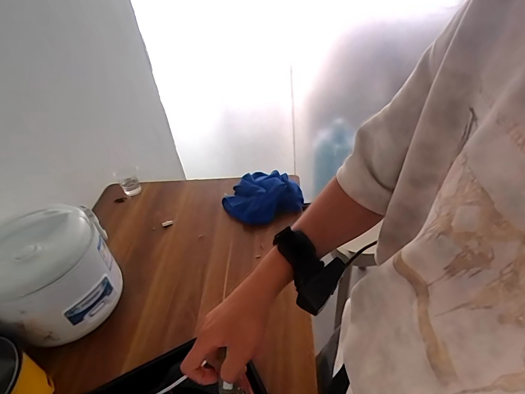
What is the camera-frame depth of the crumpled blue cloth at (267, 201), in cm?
88.5
